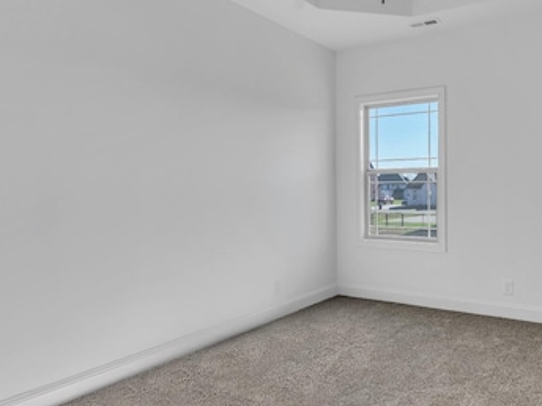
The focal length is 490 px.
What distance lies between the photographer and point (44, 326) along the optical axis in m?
2.85

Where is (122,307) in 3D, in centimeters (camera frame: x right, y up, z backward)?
(-91, -66, -323)

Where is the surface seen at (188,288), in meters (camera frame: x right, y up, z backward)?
(-0.58, -0.62, -3.66)

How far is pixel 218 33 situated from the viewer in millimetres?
3872

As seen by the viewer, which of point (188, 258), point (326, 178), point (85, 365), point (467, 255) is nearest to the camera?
point (85, 365)

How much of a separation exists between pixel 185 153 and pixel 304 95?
5.41 ft

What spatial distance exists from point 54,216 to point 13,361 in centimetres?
77

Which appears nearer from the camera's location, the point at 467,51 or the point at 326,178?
the point at 467,51

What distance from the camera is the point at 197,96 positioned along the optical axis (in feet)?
12.2

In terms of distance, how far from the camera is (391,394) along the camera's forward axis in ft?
9.03

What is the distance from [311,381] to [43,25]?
2523 millimetres

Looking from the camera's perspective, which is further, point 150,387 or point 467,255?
point 467,255

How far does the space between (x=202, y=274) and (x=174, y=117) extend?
1164 mm

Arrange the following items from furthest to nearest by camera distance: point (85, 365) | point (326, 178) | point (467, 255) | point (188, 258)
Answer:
point (326, 178)
point (467, 255)
point (188, 258)
point (85, 365)

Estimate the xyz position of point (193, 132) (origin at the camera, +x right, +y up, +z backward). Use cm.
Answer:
(-55, 51, -370)

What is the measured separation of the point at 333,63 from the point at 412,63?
0.89 meters

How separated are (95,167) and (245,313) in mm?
1755

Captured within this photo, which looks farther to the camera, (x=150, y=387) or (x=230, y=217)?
(x=230, y=217)

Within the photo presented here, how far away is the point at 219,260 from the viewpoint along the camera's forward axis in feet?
12.9

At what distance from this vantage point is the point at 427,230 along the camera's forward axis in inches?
186

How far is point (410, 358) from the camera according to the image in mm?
3305

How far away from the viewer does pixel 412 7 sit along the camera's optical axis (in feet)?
13.5

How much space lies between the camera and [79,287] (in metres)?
3.00
